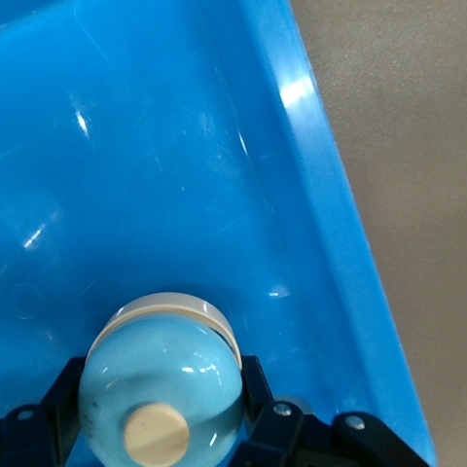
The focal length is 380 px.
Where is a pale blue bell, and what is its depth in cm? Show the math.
Pixel: (161, 379)
Opposite edges: (80, 379), (241, 379)
Span in pixels = 241 - 80 = 161 px
Real span ≈ 5.6 cm
Distance from the camera = focal length * real span / span in pixels = 380 * 5.6 / 161 = 13.2 cm
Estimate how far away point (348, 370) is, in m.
0.14
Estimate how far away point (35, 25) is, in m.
0.15
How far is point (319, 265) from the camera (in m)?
0.14
